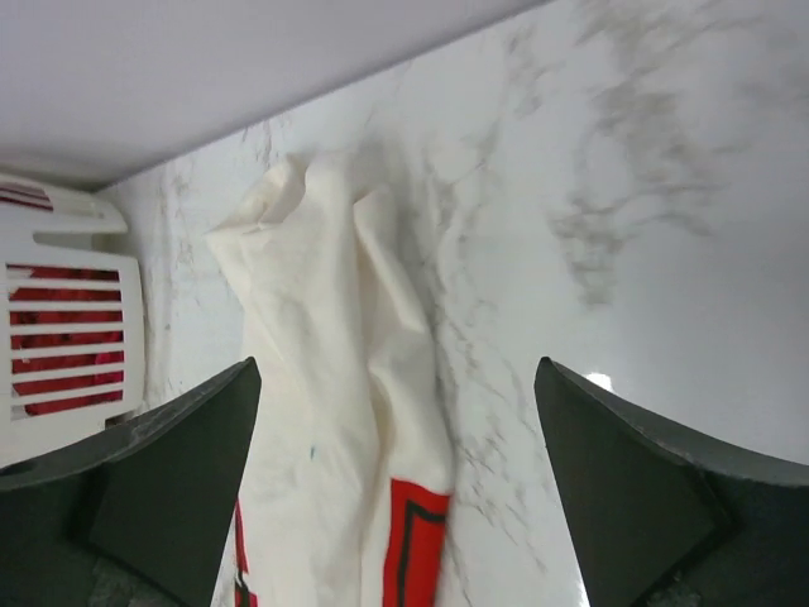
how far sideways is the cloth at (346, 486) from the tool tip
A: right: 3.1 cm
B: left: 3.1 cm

B

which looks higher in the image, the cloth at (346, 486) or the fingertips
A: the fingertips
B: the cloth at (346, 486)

A

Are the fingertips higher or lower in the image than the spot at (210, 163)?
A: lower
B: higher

A

